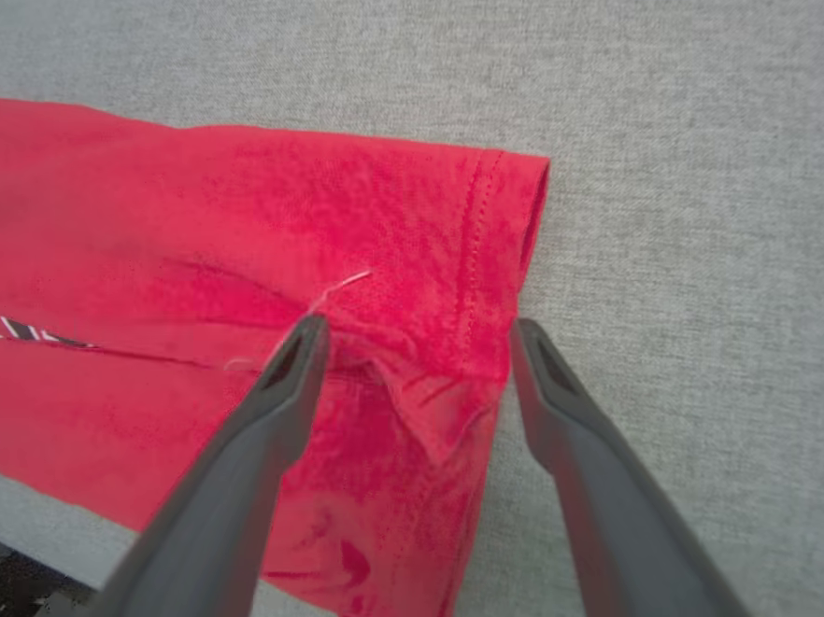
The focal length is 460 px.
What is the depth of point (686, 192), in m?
0.127
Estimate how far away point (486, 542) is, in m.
0.129
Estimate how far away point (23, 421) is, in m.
0.172
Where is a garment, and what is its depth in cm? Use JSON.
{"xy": [177, 232], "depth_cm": 15.4}
